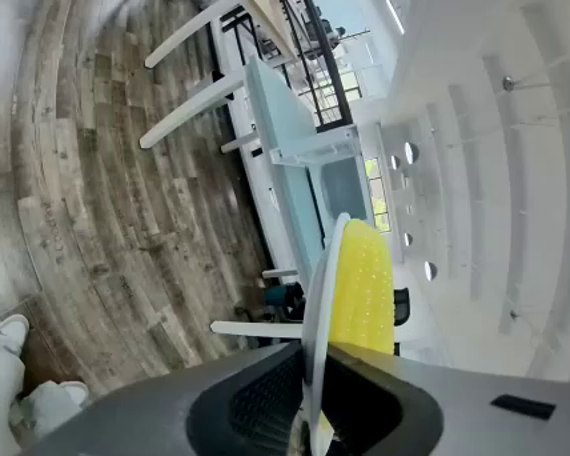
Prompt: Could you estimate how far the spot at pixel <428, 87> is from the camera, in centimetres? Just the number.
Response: 375.3

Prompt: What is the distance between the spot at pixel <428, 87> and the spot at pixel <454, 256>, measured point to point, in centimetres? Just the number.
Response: 480.2

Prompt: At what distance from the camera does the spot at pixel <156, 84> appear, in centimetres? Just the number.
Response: 106.5

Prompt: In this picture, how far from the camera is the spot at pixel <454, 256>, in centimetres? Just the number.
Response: 477.3

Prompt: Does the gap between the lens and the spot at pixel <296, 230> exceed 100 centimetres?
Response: no

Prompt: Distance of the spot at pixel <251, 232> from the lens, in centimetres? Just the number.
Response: 177.0

